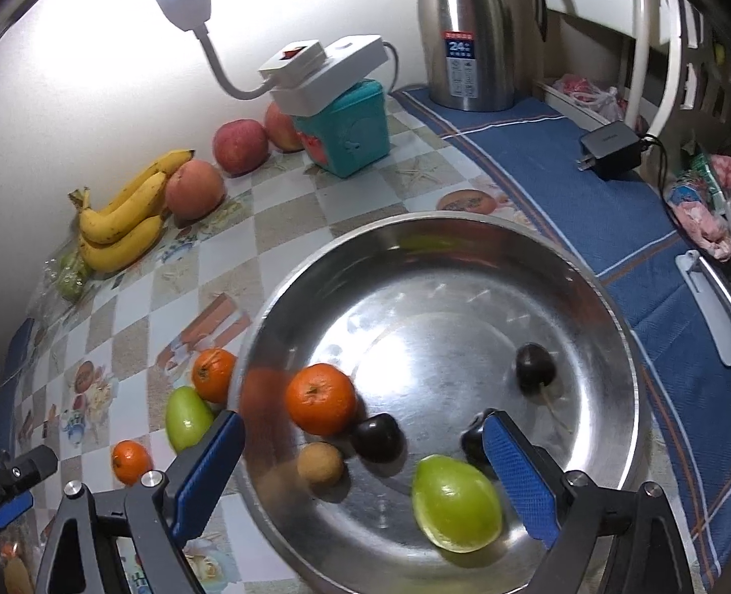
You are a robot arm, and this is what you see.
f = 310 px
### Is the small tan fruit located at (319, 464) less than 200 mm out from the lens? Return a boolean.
true

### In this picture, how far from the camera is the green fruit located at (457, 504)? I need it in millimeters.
106 mm

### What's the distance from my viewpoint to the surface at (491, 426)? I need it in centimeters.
10.0 cm

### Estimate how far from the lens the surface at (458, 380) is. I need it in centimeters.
16.9 cm

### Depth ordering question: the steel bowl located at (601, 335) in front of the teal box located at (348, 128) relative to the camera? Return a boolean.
true

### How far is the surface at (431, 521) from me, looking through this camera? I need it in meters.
0.108 m

